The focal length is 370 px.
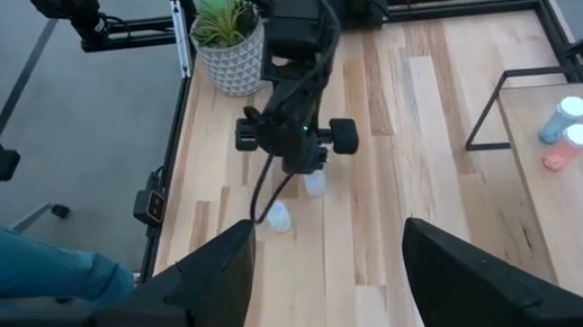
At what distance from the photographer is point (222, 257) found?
0.077 meters

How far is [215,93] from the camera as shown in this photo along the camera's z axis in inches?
30.03

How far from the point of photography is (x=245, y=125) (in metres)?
0.538

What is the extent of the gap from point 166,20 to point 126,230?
1.026m

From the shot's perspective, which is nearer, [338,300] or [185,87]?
[338,300]

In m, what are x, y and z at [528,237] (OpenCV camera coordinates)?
(0.352, 0.111, 0.528)

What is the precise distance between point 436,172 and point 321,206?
20.0 cm

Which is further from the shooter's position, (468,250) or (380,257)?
(380,257)

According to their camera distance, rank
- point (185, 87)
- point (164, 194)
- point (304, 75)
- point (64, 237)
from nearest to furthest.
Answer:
1. point (304, 75)
2. point (164, 194)
3. point (185, 87)
4. point (64, 237)

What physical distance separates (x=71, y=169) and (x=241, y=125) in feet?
5.203

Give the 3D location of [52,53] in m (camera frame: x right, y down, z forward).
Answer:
(-1.461, -0.673, 2.253)

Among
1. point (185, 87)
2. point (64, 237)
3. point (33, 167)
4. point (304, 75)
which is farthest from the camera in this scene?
point (33, 167)

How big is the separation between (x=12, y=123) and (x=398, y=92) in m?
2.147

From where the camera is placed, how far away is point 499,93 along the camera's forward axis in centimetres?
48.7

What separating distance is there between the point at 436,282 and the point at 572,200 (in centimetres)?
42.5

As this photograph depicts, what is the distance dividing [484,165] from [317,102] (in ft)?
1.064

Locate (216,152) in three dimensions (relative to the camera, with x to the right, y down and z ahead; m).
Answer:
(-0.140, -0.021, 0.686)

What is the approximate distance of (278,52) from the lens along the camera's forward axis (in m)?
0.428

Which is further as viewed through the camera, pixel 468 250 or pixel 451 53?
pixel 451 53

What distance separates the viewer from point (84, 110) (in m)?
1.959

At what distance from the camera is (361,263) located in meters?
0.544

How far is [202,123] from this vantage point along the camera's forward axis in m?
0.728

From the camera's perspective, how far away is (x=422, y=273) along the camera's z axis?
3.56 inches
